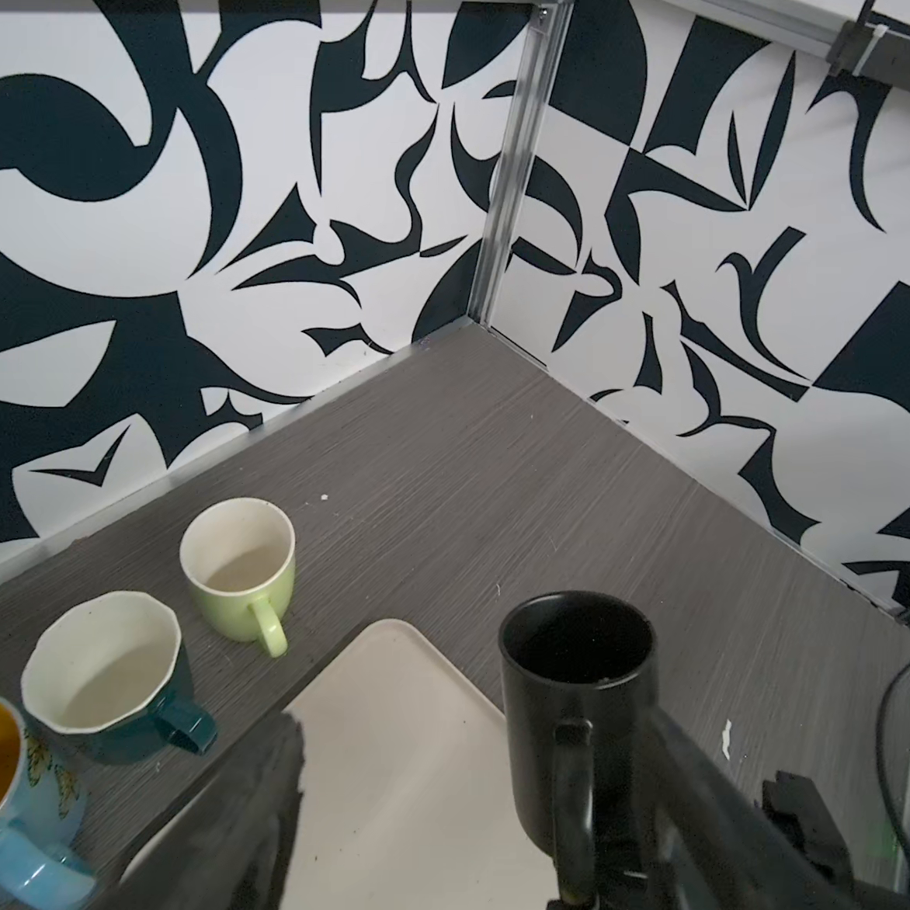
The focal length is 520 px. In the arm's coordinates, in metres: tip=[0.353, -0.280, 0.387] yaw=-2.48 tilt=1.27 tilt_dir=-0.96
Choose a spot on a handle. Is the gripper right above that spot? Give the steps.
Handle: at (47, 878)
Going straight down, the gripper lands: below the image
Gap right in the image ≈ -0.169 m
Gap up in the image ≈ 0.017 m
Image right, in the arm's axes = (cos(yaw), sin(yaw)) = (cos(-2.48), sin(-2.48)) = (-0.789, -0.614)
Image up, in the arm's axes = (-sin(yaw), cos(yaw)) = (0.614, -0.789)
Move = gap right * image right + gap up * image up = -0.169 * (-0.789, -0.614) + 0.017 * (0.614, -0.789) = (0.144, 0.090) m
New position = tip + move = (0.353, -0.280) + (0.144, 0.090) = (0.497, -0.190) m
Distance to move = sqrt(0.144^2 + 0.090^2) = 0.170 m
Lined up (within 0.02 m)? 0.170 >= 0.02, so no
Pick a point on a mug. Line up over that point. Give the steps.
Mug: at (238, 535)
Going straight down, the gripper lands: below the image
Gap right in the image ≈ -0.139 m
Gap up in the image ≈ 0.240 m
Image right, in the arm's axes = (cos(yaw), sin(yaw)) = (cos(-2.48), sin(-2.48)) = (-0.789, -0.614)
Image up, in the arm's axes = (-sin(yaw), cos(yaw)) = (0.614, -0.789)
Move = gap right * image right + gap up * image up = -0.139 * (-0.789, -0.614) + 0.240 * (0.614, -0.789) = (0.257, -0.104) m
New position = tip + move = (0.353, -0.280) + (0.257, -0.104) = (0.610, -0.384) m
Distance to move = sqrt(0.257^2 + (-0.104)^2) = 0.277 m
Lined up before moving (within 0.02 m)? 0.277 >= 0.02, so no
